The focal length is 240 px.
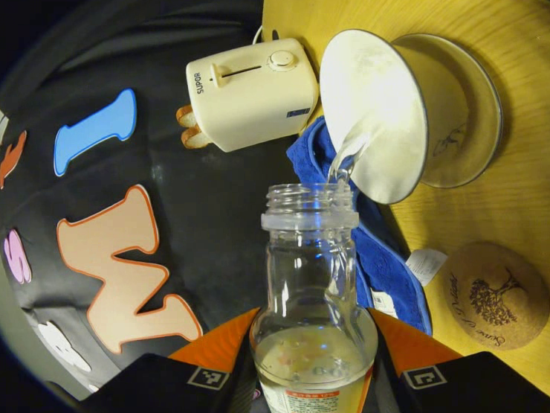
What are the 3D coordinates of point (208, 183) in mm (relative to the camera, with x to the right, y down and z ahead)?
(-145, -56, 500)

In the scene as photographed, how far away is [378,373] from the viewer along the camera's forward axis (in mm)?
70

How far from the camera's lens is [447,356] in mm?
60

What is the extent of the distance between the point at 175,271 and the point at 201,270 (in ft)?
0.19

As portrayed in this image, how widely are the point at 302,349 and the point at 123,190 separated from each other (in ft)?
1.74

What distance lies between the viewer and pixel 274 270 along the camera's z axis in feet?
0.32

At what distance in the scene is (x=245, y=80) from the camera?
10.74 inches

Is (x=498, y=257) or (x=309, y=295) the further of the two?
(x=498, y=257)

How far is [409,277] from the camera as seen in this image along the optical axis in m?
0.25

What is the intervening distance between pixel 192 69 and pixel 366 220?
32.2cm

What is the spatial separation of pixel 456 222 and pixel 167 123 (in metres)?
0.55

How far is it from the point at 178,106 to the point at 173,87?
5.4 cm

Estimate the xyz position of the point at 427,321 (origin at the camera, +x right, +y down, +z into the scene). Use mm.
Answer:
(197, 176, 233)

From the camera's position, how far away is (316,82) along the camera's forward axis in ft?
0.97

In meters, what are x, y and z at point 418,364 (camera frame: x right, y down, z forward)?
(0.053, 0.071, 0.061)

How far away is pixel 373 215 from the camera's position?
0.27 meters

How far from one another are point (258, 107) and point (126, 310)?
53.7cm

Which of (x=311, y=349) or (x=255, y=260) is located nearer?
(x=311, y=349)

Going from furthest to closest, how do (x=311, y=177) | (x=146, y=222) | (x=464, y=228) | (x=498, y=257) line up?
(x=146, y=222) → (x=311, y=177) → (x=464, y=228) → (x=498, y=257)

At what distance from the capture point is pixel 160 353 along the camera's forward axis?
421 millimetres

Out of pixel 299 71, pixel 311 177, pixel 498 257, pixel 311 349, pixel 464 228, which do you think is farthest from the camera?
pixel 311 177

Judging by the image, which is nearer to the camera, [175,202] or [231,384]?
[231,384]

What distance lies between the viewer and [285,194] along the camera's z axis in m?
0.10
